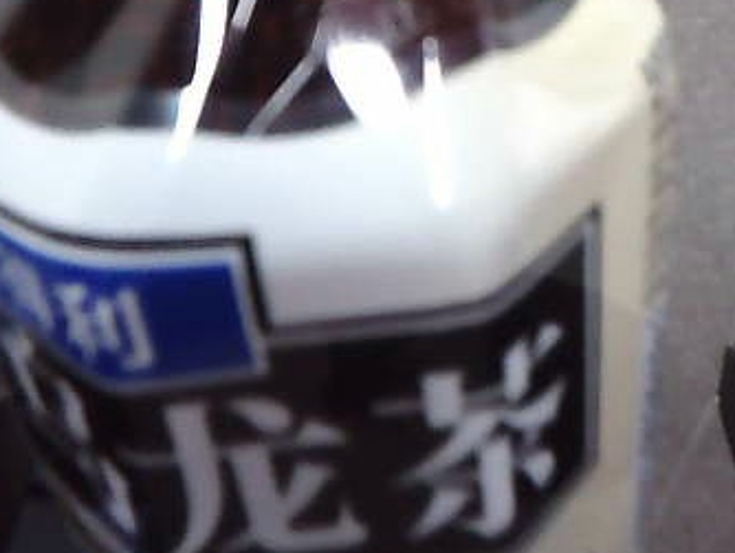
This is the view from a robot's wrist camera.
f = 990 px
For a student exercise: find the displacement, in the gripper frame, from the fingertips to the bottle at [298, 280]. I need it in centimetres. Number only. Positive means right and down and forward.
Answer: [-0.6, -4.3, -5.1]
